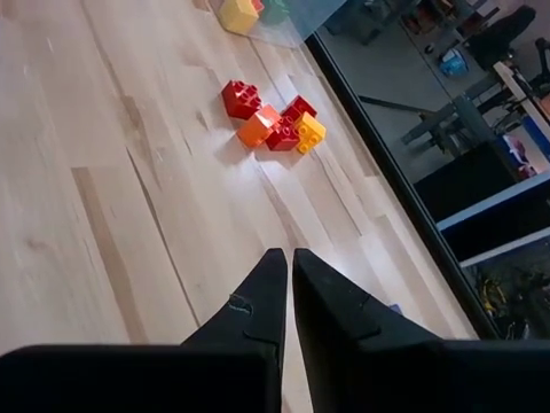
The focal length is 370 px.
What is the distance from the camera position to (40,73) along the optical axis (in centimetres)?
25.8

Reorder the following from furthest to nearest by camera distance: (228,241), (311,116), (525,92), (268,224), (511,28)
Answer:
(511,28) → (525,92) → (311,116) → (268,224) → (228,241)

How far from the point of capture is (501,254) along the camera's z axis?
117.7 cm

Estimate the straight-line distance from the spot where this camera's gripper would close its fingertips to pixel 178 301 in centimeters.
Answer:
15.6

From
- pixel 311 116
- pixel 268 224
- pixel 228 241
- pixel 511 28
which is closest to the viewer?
pixel 228 241

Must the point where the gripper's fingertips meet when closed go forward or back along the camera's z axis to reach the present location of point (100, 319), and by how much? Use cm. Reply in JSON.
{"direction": "forward", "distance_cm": 9.7}

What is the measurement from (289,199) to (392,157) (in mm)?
228

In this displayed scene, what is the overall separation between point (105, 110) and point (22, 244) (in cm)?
12.4

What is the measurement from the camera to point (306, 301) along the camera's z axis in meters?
0.088

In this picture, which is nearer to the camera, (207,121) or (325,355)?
(325,355)

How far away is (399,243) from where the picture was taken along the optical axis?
0.461 metres

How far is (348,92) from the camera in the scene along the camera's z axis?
54.8cm

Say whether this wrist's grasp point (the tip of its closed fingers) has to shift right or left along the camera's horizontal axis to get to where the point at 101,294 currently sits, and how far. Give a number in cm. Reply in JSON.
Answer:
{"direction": "left", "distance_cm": 10.8}

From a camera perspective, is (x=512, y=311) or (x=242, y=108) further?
(x=512, y=311)

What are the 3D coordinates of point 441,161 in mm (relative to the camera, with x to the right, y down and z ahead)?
(1443, -393, 3276)

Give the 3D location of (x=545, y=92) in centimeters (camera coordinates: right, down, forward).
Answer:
(194.0, -81.7, 271.2)

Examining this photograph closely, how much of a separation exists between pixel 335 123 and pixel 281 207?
8.22 inches

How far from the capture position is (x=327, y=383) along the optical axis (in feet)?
0.249

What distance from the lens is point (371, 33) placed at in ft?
12.573

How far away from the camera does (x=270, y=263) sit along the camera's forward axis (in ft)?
0.310

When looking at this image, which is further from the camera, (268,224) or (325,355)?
(268,224)

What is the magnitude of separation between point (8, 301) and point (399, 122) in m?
3.356

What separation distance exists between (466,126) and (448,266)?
265.2 cm

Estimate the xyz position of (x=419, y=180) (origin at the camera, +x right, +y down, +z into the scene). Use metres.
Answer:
(1.051, -0.188, 2.746)

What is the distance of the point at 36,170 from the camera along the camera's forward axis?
0.734ft

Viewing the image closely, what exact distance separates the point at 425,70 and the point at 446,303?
453.1 cm

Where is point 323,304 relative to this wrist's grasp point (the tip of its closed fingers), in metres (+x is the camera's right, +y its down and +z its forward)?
(0.003, 0.002, -0.035)
